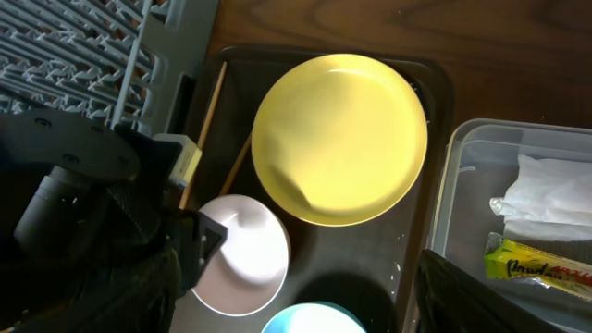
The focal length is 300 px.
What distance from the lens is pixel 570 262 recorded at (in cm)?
24.6

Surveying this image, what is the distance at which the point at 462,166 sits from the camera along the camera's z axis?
0.950 ft

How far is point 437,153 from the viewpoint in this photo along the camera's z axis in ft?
1.004

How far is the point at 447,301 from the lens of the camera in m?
0.074

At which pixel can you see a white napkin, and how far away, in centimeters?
(546,198), 24.8 centimeters

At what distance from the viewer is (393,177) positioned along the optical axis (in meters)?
0.313

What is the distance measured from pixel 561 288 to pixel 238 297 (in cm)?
29.4

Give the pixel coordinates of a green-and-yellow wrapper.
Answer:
(536, 264)

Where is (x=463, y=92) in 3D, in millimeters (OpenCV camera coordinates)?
(176, -76, 308)

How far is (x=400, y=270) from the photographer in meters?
0.299

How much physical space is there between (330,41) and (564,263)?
12.29 inches

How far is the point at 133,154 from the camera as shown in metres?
0.168

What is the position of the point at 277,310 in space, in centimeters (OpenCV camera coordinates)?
(-1.8, 16.0, 33.0)

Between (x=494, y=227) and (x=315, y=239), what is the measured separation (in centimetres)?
17.2

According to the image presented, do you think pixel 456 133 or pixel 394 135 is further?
pixel 394 135

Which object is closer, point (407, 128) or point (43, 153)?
point (43, 153)

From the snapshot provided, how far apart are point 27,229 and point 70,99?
408 millimetres

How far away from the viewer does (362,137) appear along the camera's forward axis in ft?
1.079

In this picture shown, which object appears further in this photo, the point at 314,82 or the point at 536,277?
the point at 314,82
